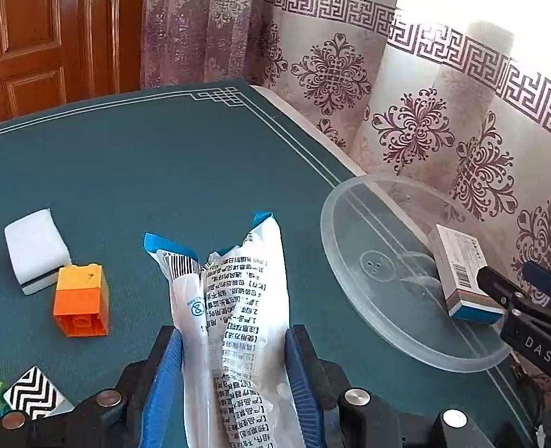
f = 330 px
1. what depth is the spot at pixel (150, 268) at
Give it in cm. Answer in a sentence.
The spot at pixel (150, 268) is at a depth of 24.6 cm.
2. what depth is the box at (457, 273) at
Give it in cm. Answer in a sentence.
The box at (457, 273) is at a depth of 27.5 cm.
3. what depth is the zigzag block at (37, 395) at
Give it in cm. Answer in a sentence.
The zigzag block at (37, 395) is at a depth of 13.0 cm.
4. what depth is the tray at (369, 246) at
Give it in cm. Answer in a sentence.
The tray at (369, 246) is at a depth of 31.3 cm.
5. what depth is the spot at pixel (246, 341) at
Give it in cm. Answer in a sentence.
The spot at pixel (246, 341) is at a depth of 10.6 cm.
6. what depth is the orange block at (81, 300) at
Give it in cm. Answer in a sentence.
The orange block at (81, 300) is at a depth of 17.9 cm.
